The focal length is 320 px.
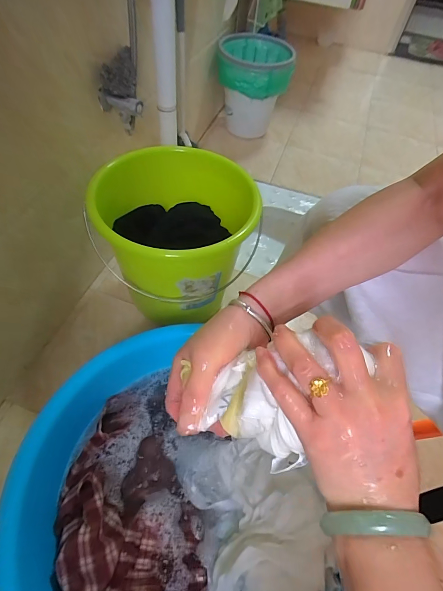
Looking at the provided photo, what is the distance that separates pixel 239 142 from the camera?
117.6cm

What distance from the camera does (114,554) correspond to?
0.43 metres

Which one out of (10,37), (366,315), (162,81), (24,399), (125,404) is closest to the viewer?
(366,315)

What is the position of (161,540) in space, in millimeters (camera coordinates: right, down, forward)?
(-89, 362, 470)

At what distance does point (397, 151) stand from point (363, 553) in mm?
1501

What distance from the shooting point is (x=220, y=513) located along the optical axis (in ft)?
1.63

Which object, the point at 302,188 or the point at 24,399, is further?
the point at 302,188

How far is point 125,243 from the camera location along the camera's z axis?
1.659 feet

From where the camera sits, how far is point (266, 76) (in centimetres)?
103.0

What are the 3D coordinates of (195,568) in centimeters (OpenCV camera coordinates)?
(-3.7, 39.2, 45.7)

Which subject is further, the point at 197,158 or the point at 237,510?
the point at 197,158

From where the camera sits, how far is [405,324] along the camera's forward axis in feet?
1.21

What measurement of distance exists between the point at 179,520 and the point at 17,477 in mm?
242

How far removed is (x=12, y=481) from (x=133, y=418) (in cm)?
18.6

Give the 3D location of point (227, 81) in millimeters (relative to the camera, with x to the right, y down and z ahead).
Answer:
(20, -692, 1029)

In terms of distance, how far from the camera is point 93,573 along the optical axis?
0.42 m

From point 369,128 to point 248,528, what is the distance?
5.114ft

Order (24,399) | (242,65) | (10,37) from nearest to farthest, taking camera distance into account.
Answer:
(10,37) < (24,399) < (242,65)

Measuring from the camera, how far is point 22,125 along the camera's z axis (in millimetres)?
485

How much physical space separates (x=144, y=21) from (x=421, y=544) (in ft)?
3.54

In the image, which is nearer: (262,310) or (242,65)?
(262,310)

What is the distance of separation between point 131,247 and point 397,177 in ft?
3.93

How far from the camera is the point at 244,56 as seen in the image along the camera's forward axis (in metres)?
1.09
